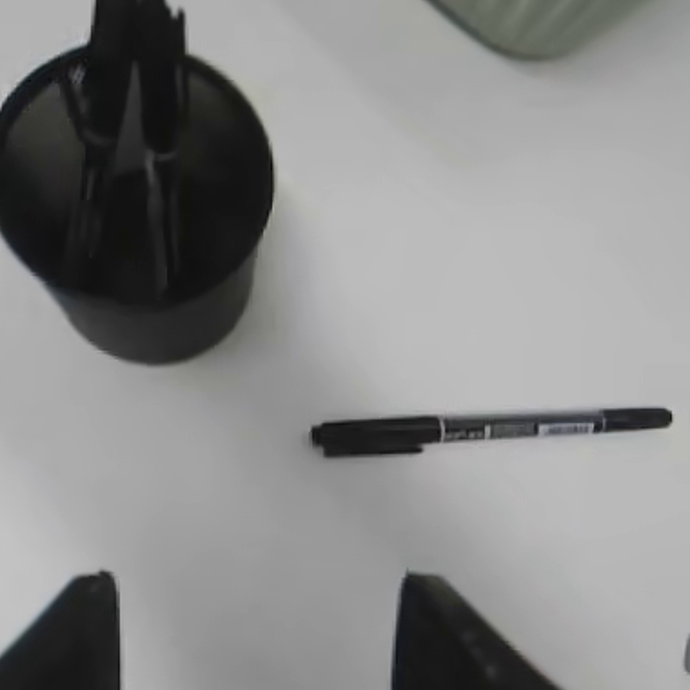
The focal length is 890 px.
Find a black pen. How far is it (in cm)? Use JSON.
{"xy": [402, 436], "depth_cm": 34.1}
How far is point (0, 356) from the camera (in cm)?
34.5
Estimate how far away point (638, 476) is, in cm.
35.2
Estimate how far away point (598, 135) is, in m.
0.369
